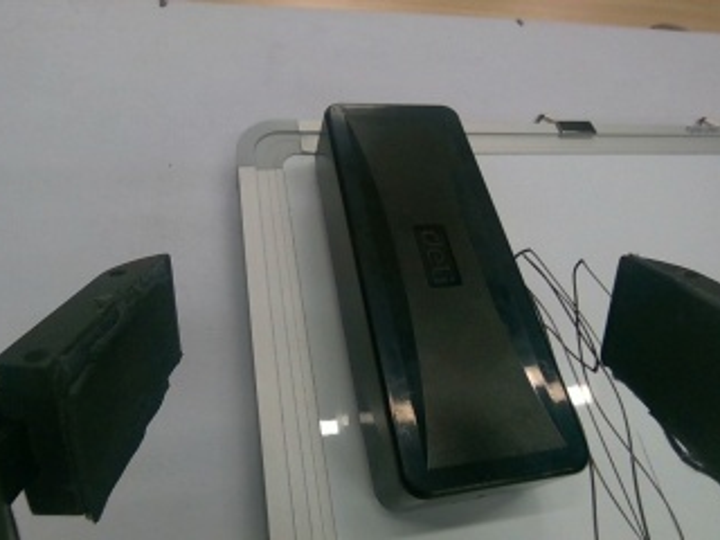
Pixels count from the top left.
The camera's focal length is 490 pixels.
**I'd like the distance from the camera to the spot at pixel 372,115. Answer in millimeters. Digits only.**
167

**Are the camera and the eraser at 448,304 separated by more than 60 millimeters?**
Yes

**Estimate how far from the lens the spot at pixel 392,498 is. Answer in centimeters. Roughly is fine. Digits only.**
12

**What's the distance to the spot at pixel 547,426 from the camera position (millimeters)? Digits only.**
121

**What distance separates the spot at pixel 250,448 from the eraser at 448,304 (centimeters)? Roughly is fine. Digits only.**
7

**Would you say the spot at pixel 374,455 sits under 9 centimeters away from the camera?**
No

